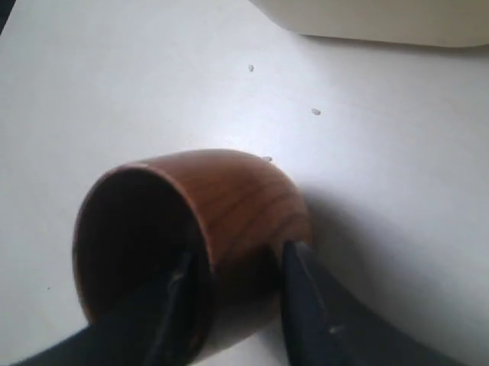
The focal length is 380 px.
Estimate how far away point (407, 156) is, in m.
0.16
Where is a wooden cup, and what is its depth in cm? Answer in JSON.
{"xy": [225, 201], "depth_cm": 9.8}
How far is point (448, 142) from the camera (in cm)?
15.2
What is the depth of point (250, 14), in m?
0.24
